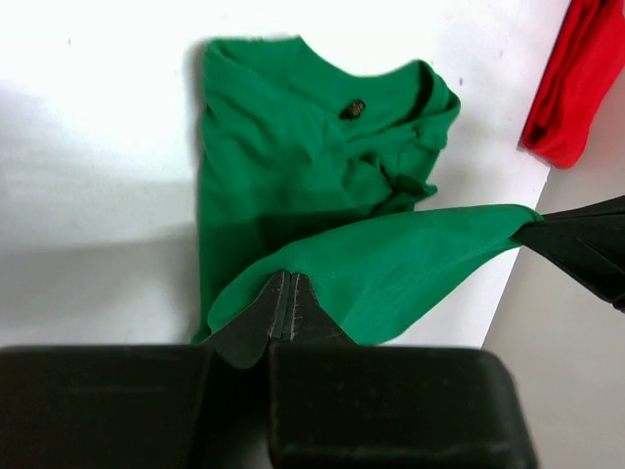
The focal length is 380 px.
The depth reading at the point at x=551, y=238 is 29.0 centimeters.
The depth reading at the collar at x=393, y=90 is 28.1 centimeters.
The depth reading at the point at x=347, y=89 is 25.0 centimeters.
